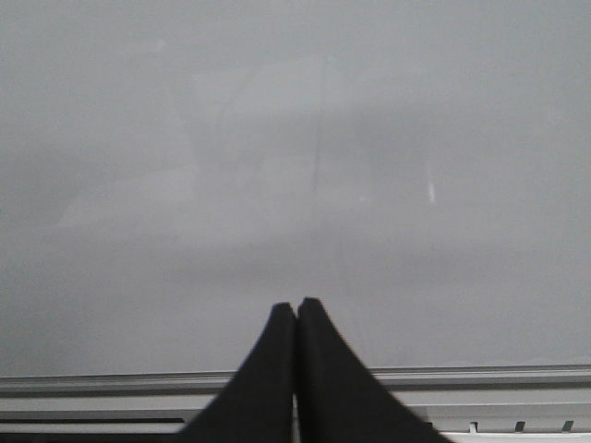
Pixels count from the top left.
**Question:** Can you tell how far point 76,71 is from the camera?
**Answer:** Roughly 22.5 centimetres.

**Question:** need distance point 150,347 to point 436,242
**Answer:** The distance is about 23.4 centimetres.

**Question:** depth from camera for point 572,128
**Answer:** I'd estimate 23.2 centimetres.

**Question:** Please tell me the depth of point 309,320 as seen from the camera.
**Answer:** I'd say 10.0 centimetres.

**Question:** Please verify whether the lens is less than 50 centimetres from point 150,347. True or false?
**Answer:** true

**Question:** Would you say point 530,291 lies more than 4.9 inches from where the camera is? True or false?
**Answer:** true

